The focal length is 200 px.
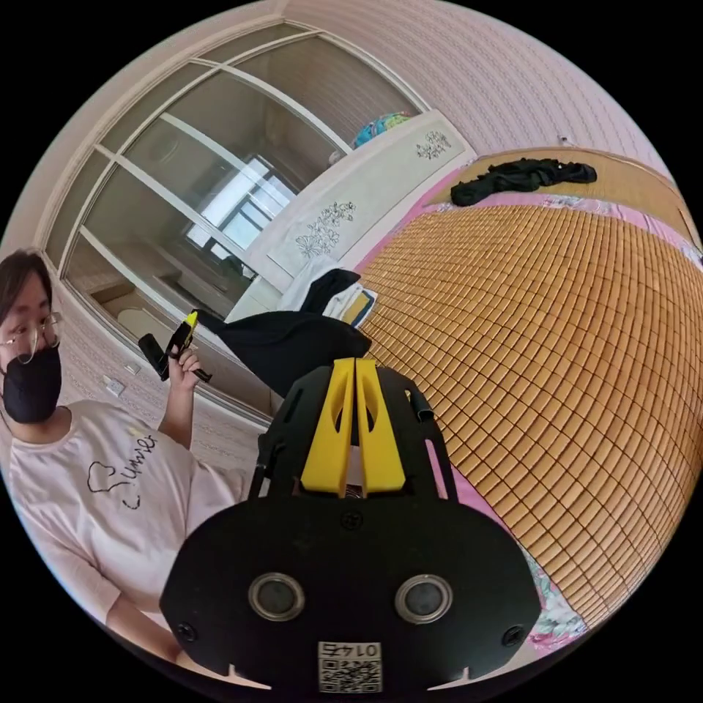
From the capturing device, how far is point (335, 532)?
4.1 cm

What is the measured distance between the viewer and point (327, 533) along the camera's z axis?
1.60 inches

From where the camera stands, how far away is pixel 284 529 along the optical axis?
0.041 m

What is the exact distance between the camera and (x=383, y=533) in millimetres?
41

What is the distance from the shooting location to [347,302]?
2.137 feet

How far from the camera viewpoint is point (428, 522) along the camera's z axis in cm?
4.2

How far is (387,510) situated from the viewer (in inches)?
1.80

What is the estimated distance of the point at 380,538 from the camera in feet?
0.129

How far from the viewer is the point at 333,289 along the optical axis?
2.093 ft
